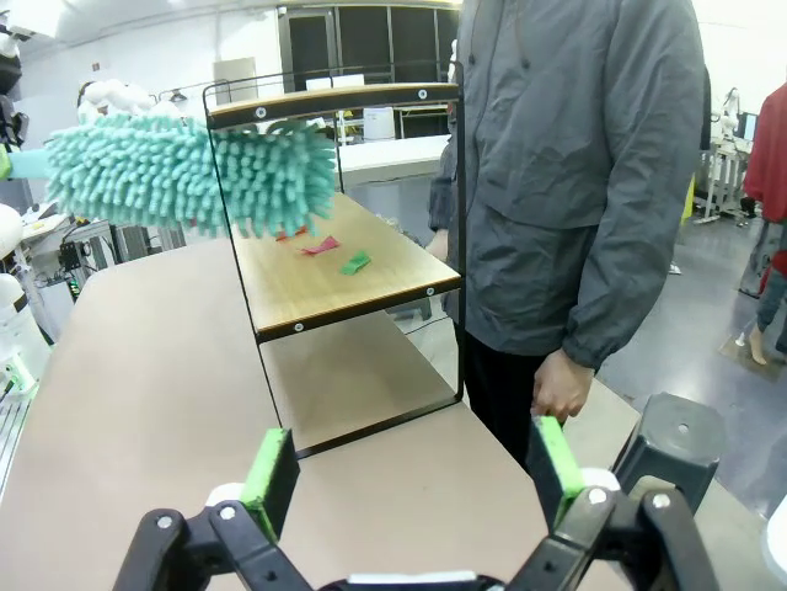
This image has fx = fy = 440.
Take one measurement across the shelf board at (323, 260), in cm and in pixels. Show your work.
Real span: about 19.9 cm
Opposite edges: (243, 283), (407, 238)
Span in pixels = sqrt((407 - 243)^2 + (283 - 238)^2) = 170 px
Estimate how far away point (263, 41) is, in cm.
519.8
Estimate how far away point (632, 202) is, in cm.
41.5
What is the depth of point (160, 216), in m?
0.339
